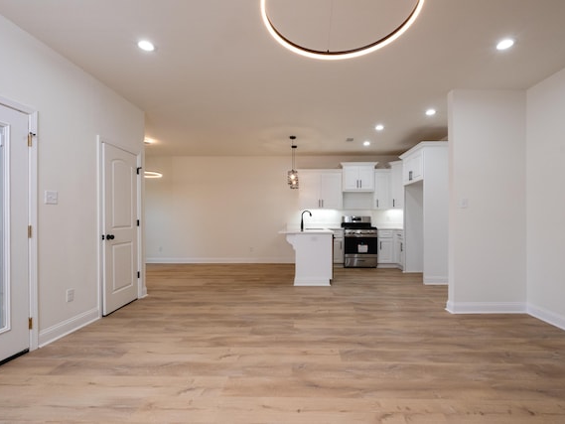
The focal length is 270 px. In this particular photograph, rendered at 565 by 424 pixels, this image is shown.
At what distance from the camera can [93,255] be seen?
10.5ft

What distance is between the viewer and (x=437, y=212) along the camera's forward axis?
477 cm

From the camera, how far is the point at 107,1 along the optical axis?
201cm

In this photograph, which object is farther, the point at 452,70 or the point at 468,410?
the point at 452,70

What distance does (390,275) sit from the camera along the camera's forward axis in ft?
17.9

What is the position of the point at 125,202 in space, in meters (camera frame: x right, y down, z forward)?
(-2.13, -0.14, 3.74)

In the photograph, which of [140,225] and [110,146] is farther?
[140,225]

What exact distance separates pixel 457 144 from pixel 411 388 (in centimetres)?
287

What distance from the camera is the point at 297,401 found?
176cm

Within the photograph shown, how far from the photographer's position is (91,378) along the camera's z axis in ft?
6.74

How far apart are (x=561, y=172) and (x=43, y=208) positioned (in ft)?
17.4

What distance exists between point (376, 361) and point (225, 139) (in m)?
4.75

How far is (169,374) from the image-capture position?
6.86 feet

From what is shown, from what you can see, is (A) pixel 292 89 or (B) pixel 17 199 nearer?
(B) pixel 17 199

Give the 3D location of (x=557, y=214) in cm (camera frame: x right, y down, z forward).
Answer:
(307, 3, 291)

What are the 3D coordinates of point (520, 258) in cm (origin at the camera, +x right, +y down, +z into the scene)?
(302, 59, 332)

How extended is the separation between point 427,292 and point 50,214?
4998 mm

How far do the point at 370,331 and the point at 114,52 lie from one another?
3803 mm

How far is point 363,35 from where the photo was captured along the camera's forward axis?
233cm

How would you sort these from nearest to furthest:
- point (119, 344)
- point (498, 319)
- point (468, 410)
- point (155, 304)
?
point (468, 410), point (119, 344), point (498, 319), point (155, 304)

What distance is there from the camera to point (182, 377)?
2.05m

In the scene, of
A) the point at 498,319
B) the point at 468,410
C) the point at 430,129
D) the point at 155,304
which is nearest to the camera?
the point at 468,410

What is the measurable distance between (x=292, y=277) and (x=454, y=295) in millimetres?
2862
